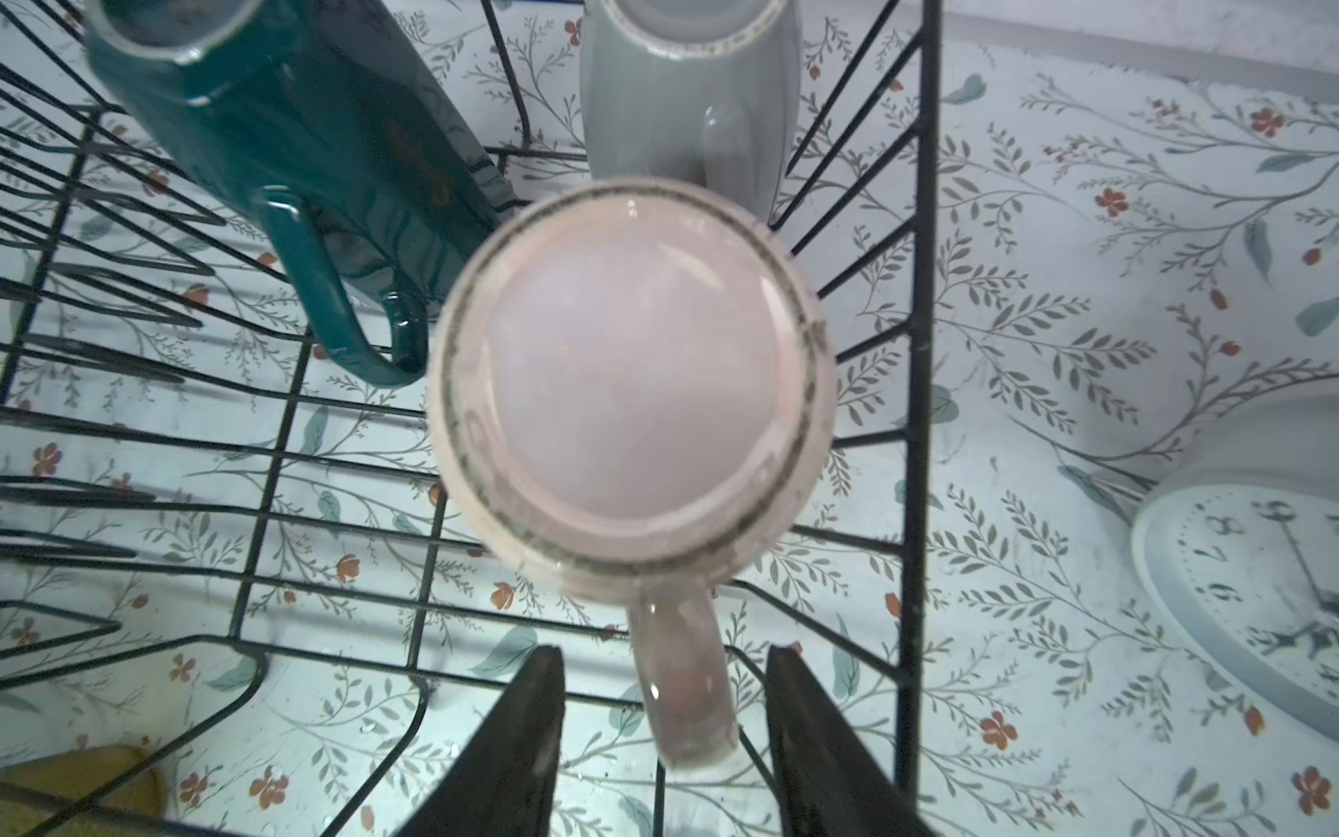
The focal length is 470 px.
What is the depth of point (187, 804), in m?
0.214
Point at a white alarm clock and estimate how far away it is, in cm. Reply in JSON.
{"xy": [1201, 513], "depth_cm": 17.7}
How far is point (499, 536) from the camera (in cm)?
8.8
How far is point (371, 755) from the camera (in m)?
0.214
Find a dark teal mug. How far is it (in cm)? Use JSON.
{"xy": [290, 97], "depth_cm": 12.5}
